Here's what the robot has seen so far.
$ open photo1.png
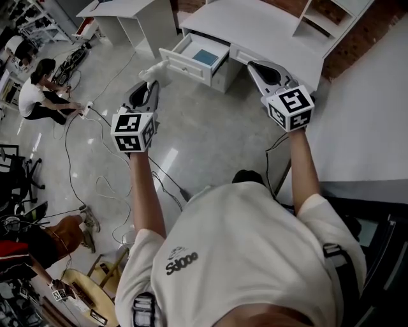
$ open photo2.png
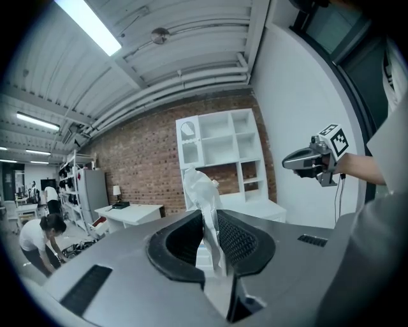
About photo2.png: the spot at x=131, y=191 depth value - 5.1 feet.
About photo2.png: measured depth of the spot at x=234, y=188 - 4.5 feet.
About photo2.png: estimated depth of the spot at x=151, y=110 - 5.2 feet.
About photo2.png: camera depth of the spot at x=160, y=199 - 4.8 feet.
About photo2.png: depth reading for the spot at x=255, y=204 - 3.1 feet.
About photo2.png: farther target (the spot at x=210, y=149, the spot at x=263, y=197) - The spot at x=210, y=149.
